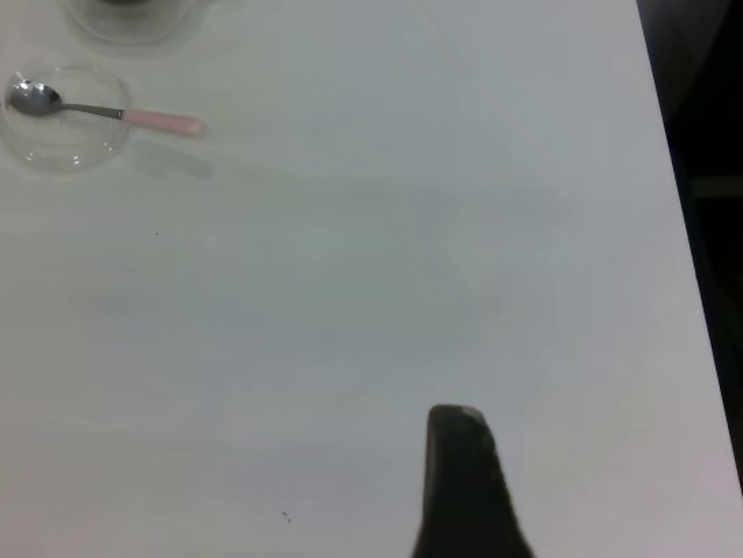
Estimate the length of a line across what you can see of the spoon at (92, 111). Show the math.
Physical span: about 12.9 cm
Opposite edges: (10, 93), (197, 135)
Apparent span = sqrt((197 - 10)^2 + (135 - 93)^2) = 192 px
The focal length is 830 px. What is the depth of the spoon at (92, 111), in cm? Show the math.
Depth = focal length * physical span / apparent span = 830 * 12.9 / 192 = 55.8 cm
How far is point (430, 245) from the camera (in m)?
0.527
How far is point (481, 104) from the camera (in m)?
0.583
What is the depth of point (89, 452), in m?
0.456
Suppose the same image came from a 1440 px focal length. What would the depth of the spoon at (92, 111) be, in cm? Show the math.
Depth = focal length * physical span / apparent span = 1440 * 12.9 / 192 = 96.8 cm
